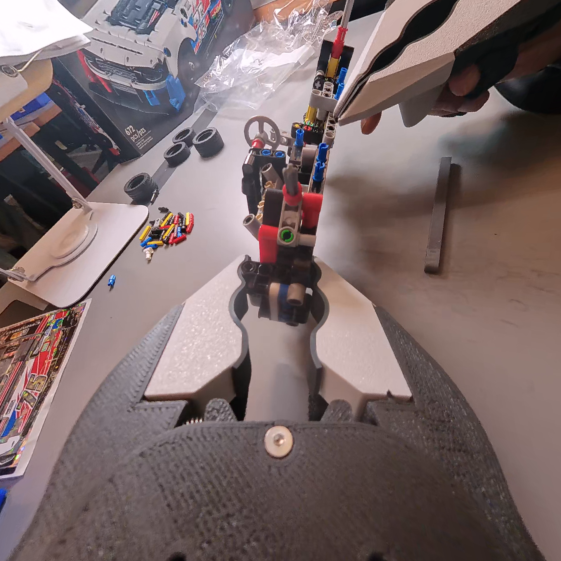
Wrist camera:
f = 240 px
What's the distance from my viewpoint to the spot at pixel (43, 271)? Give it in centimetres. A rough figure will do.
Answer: 33 cm
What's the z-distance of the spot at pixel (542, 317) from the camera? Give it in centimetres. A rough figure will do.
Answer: 13 cm
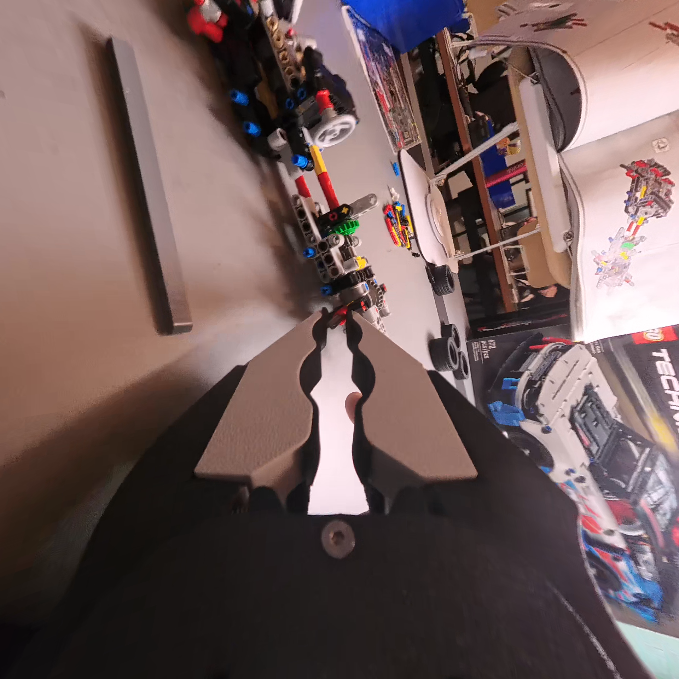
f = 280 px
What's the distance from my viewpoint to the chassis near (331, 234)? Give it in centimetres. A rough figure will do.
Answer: 17 cm
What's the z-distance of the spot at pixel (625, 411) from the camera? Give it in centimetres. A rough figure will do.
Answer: 38 cm
